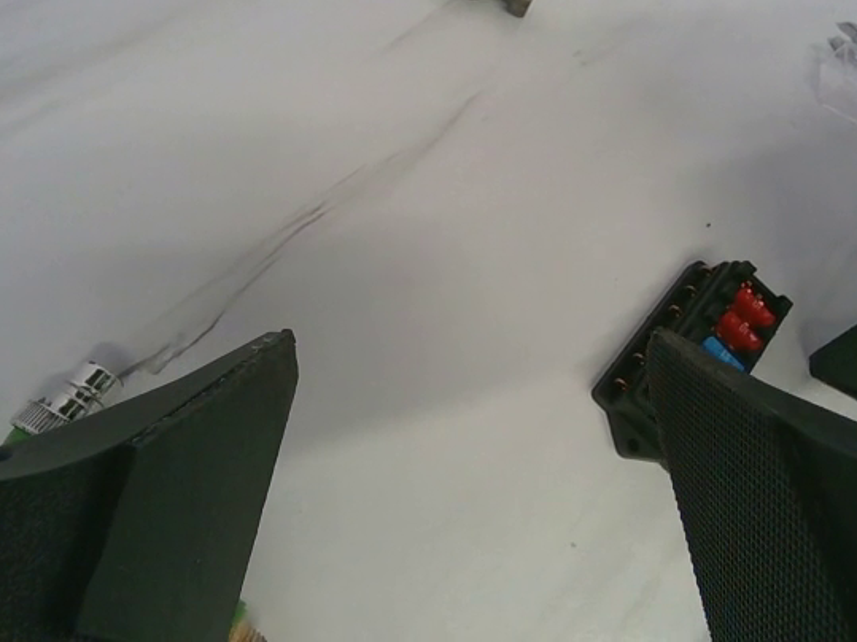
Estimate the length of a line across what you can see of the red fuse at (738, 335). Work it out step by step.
Real span ~ 1.8 cm
Edges: (721, 318), (752, 350)
Apparent span = sqrt((752 - 721)**2 + (350 - 318)**2) = 45 px
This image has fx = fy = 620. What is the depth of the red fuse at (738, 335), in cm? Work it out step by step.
Distance = focal length * real span / apparent span = 620 * 1.8 / 45 = 24.8 cm
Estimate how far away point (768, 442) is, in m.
0.091
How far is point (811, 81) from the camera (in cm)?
39.5
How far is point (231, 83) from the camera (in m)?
0.277
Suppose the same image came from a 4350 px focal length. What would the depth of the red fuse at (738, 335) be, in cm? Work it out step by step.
Distance = focal length * real span / apparent span = 4350 * 1.8 / 45 = 174.0 cm
